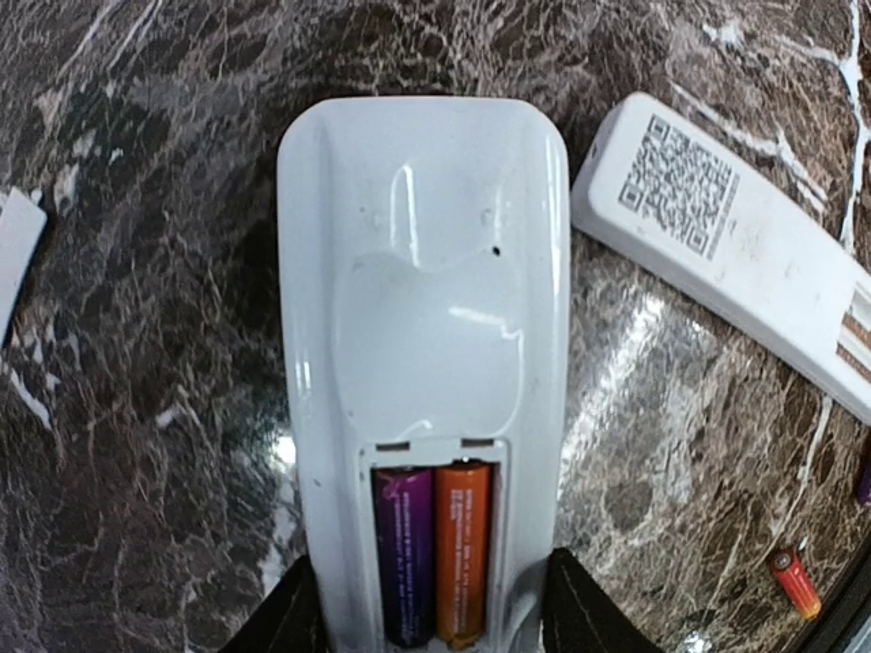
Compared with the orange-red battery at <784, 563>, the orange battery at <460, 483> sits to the left in the photo.
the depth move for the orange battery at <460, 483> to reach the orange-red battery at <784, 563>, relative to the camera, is farther
